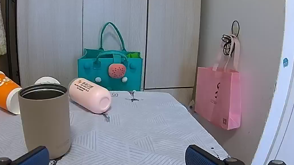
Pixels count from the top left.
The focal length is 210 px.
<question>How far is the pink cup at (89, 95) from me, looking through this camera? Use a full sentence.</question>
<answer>Looking through the camera, the pink cup at (89, 95) is about 0.466 m away.</answer>
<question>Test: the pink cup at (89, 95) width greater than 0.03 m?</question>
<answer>yes</answer>
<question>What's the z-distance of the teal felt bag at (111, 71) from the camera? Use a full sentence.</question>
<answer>As far as I can tell, the teal felt bag at (111, 71) is 0.941 m from the camera.</answer>
